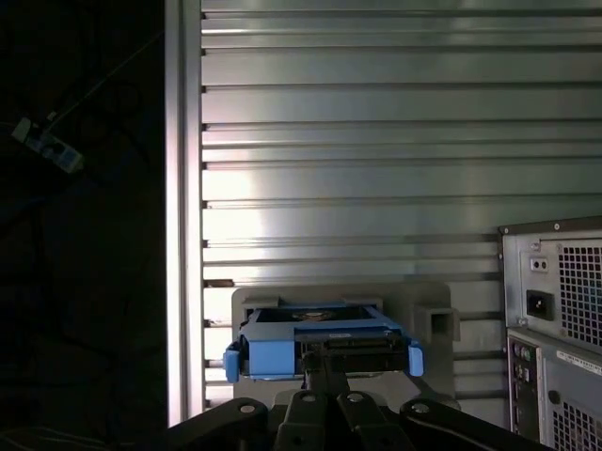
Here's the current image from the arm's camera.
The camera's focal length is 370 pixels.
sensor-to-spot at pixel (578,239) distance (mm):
288
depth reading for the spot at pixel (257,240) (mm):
373
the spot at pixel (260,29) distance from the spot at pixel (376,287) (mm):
289
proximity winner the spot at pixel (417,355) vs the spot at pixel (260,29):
spot at pixel (417,355)
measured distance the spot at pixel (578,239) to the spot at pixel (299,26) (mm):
323
